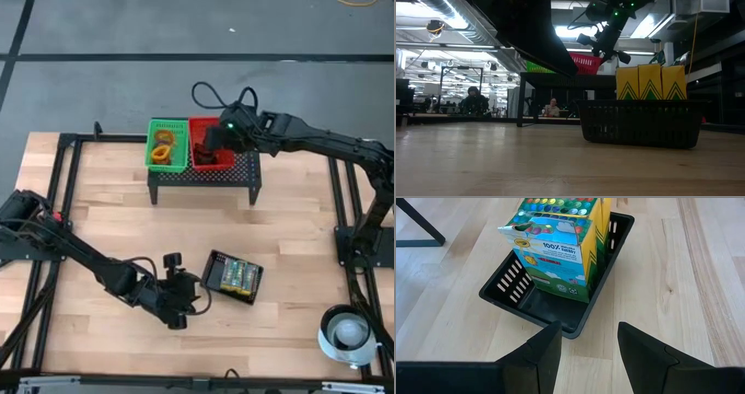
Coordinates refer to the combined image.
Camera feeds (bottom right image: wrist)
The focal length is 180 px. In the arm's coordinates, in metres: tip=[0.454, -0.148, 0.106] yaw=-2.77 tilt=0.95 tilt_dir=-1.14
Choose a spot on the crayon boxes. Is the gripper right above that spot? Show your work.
Crayon boxes: at (560, 247)
Where the gripper would land: (589, 364)
Offset right in the picture ≈ -0.019 m
Offset up in the picture ≈ 0.065 m
Picture right, in the arm's axes = (cos(yaw), sin(yaw)) = (cos(-2.77), sin(-2.77)) = (-0.932, -0.363)
Picture up, in the arm's axes = (-sin(yaw), cos(yaw)) = (0.363, -0.932)
Move = offset right · picture right + offset up · picture up = -0.019 · (-0.932, -0.363) + 0.065 · (0.363, -0.932) = (0.041, -0.054) m
Target = tip + move = (0.454, -0.148) + (0.041, -0.054) = (0.495, -0.202) m
Length of the move = √(0.041² + (-0.054)²) = 0.068 m
Lined up (within 0.02 m)? 0.068 ≥ 0.02, so no
